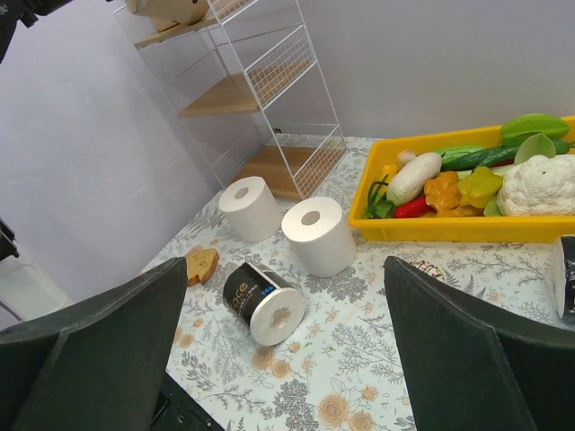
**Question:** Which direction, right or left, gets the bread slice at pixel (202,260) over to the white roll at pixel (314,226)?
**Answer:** right

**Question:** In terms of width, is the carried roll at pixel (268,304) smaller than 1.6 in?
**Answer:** No

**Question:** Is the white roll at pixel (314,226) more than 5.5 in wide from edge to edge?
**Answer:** No

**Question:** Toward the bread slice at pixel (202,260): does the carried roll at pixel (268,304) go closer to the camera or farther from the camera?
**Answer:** farther

